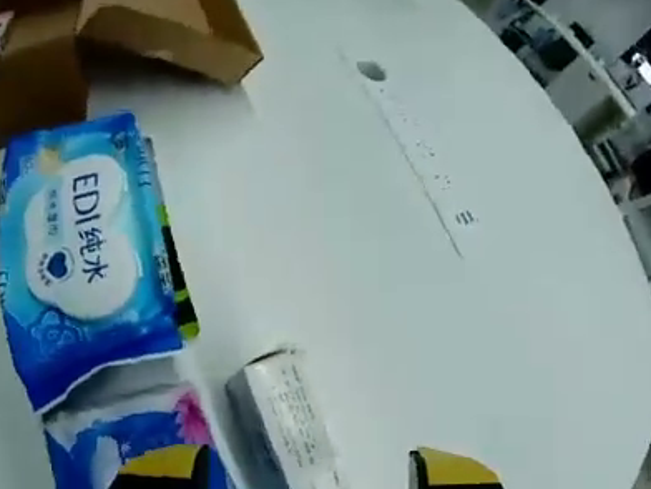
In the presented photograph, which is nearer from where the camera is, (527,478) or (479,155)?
(527,478)

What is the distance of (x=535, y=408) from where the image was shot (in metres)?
0.275

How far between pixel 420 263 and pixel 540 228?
228mm

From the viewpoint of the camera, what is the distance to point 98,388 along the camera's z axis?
164 mm

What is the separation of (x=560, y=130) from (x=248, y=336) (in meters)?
0.760

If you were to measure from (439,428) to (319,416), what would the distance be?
0.438 feet

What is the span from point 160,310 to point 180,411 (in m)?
0.055

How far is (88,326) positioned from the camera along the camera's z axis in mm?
153

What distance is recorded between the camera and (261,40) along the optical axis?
35.7 cm

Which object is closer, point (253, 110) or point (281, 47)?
point (253, 110)

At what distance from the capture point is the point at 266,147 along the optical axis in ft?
0.937

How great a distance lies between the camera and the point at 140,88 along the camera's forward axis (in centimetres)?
26.9

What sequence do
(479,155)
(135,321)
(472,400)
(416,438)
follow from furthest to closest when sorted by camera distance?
(479,155)
(472,400)
(416,438)
(135,321)

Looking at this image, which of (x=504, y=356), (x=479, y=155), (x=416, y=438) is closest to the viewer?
(x=416, y=438)

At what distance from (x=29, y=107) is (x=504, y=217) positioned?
0.478m

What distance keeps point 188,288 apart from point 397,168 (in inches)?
8.74

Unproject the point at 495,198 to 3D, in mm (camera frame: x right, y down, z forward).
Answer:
(200, -58, 379)

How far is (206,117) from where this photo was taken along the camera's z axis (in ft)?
0.915

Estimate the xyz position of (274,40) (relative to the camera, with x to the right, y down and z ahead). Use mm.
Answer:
(-56, -244, 364)

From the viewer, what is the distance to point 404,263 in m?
0.284

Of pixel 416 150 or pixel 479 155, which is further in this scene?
pixel 479 155

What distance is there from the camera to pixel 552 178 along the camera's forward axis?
479 millimetres

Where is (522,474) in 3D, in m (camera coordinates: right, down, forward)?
(0.190, 0.207, 0.239)
